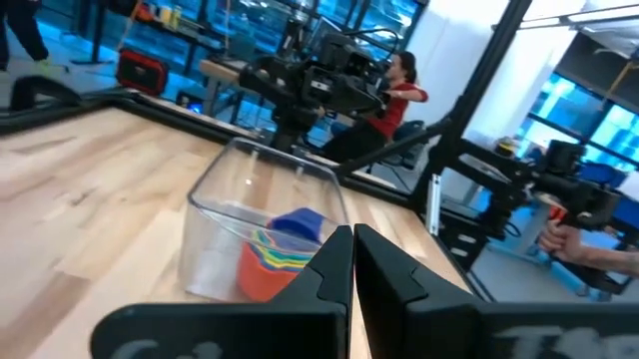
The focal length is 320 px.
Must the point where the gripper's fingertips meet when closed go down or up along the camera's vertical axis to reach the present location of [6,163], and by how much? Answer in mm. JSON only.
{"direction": "up", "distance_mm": 43}

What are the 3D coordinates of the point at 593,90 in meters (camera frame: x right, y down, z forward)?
(3.059, -1.047, 3.608)

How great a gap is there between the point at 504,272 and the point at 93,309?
11.852 feet

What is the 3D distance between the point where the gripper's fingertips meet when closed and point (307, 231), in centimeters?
24.7

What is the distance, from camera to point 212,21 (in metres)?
3.386

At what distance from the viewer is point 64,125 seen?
1.708ft

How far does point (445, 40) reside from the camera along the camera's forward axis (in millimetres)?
3559

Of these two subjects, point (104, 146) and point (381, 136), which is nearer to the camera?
point (104, 146)

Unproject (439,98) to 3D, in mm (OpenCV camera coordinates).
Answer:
(1359, -981, 3733)

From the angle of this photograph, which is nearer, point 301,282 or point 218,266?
point 301,282

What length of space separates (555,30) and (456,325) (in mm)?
4418

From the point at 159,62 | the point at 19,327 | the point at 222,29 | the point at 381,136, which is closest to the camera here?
the point at 19,327

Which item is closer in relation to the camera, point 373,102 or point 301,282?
point 301,282

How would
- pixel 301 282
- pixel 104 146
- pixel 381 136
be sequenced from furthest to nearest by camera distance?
pixel 381 136, pixel 104 146, pixel 301 282

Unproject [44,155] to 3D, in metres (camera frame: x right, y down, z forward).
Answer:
(-0.369, -0.037, 0.424)

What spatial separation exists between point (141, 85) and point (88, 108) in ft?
9.695

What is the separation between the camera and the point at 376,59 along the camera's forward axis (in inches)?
24.62

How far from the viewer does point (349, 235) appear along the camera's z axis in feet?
0.315

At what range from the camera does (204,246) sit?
0.287 metres

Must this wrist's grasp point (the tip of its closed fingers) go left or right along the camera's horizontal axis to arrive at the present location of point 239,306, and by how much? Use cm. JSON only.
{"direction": "left", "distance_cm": 1.9}

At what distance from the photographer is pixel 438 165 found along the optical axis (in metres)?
0.784

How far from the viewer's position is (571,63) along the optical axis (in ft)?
11.630

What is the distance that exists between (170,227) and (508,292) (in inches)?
123.41

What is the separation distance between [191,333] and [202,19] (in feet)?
12.979

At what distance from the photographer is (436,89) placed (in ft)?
12.158

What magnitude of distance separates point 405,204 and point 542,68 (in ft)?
11.948

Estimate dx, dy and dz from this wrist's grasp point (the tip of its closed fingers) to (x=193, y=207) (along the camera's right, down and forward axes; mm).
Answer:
(-119, 2, 162)
